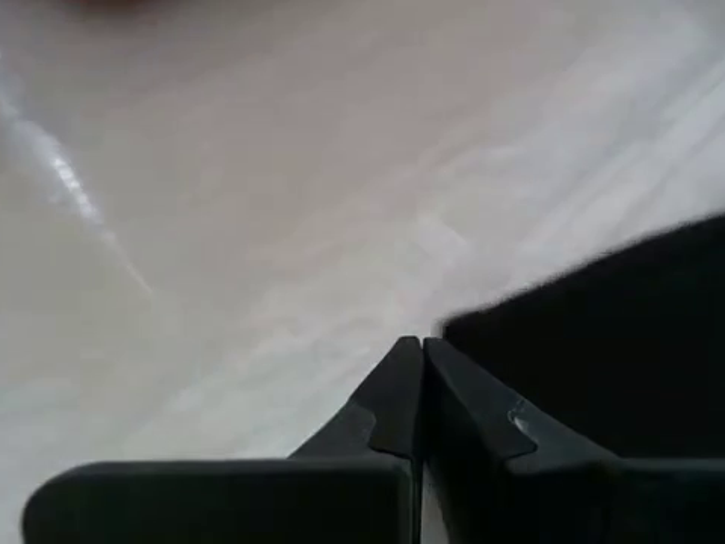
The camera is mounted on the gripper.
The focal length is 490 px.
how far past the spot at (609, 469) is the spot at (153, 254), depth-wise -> 5.1 in farther.
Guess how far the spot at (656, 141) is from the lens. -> I'd estimate 6.8 in.
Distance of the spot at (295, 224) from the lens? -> Approximately 6.6 in.
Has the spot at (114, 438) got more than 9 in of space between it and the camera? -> No
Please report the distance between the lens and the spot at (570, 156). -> Somewhere near 6.8 in.
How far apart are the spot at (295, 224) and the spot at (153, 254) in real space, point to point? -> It's about 1.9 in.
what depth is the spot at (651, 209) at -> Roughly 6.3 in from the viewpoint.
